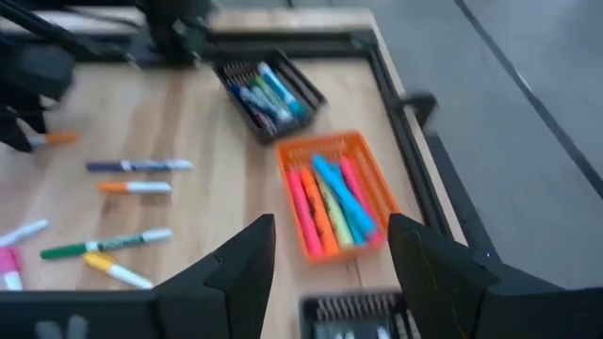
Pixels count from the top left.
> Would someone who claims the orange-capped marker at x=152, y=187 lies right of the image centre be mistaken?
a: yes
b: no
a
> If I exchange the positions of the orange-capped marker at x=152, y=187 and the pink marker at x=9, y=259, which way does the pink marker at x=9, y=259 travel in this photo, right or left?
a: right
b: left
a
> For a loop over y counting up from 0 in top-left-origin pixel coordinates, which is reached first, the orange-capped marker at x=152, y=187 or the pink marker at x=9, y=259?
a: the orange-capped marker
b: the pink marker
a
